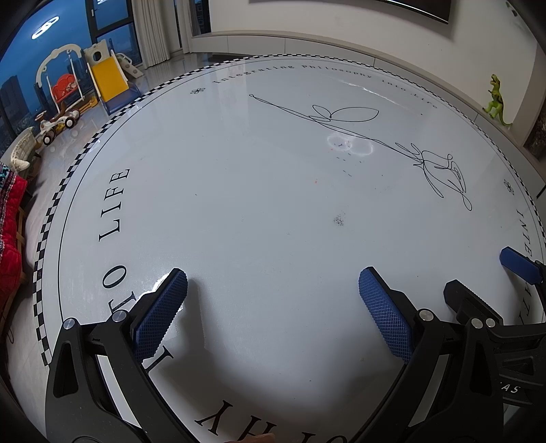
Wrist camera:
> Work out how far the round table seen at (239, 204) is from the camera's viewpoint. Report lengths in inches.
About 5.7 in
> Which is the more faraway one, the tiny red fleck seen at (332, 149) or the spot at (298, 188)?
The tiny red fleck seen at (332, 149)
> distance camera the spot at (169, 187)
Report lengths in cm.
About 15.6 cm
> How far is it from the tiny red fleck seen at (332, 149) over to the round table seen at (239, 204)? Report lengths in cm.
About 10.0 cm
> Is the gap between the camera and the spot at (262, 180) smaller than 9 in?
Yep
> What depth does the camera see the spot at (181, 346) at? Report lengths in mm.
About 91 mm
